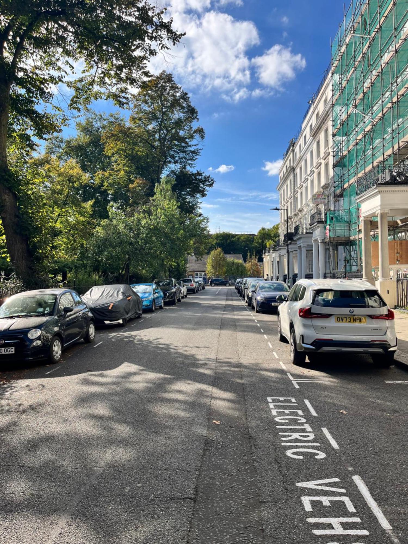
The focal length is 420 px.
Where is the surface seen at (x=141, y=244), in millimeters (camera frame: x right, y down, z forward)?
(-4231, -1873, 28484)

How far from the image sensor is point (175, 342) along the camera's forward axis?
1170 centimetres

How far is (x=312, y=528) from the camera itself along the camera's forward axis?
9.65 ft

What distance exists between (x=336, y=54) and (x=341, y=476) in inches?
1300

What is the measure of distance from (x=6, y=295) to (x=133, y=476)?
1340 centimetres

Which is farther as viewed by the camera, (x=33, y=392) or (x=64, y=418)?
(x=33, y=392)

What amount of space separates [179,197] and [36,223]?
32.8 meters

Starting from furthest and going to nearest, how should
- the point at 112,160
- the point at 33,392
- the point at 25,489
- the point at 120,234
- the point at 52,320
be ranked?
the point at 112,160, the point at 120,234, the point at 52,320, the point at 33,392, the point at 25,489

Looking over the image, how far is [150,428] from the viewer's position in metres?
4.98

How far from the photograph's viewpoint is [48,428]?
507 cm

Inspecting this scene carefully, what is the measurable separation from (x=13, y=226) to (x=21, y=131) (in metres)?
5.26

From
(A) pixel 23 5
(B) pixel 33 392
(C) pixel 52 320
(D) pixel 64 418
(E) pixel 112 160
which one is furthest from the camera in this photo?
(E) pixel 112 160

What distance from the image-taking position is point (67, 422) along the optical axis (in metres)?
5.27

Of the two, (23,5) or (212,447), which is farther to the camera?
(23,5)

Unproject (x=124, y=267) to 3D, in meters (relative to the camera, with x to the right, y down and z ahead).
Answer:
(-5.74, -0.34, 30.47)

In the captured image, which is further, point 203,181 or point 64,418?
point 203,181

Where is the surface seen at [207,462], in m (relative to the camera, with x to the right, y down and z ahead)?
(0.03, 1.82, 4.04)

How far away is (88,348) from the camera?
11.0 m

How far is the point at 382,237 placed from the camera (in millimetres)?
18219

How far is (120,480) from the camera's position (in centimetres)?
369

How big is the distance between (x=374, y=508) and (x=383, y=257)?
16.5 m

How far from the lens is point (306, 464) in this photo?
400 cm

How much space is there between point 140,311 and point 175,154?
32672 mm
